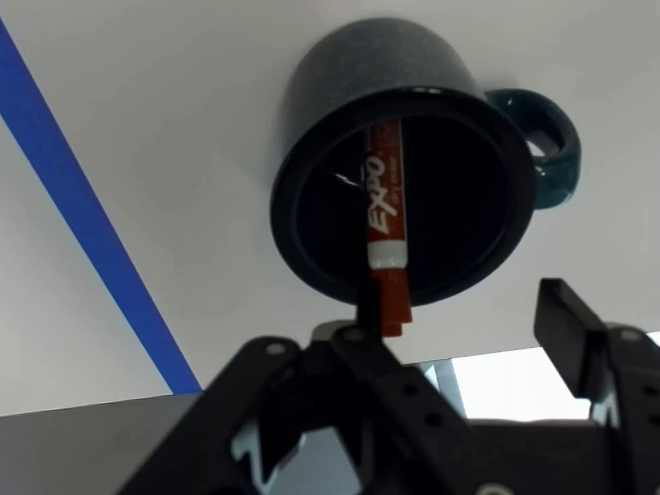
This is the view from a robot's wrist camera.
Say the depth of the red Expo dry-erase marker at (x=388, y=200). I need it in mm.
205

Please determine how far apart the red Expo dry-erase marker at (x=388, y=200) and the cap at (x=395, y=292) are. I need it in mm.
38

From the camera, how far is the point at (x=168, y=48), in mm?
236

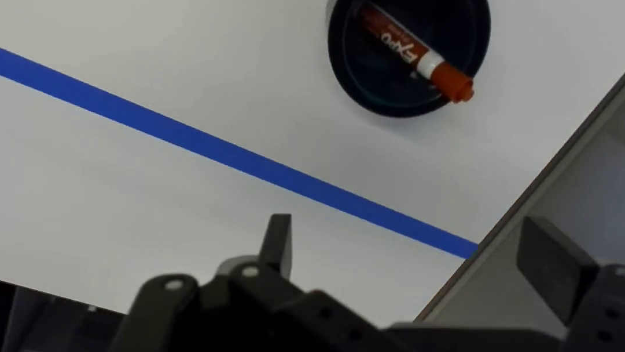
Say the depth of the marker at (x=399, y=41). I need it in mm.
284

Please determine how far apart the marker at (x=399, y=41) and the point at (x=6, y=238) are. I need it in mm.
429

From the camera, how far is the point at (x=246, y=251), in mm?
460

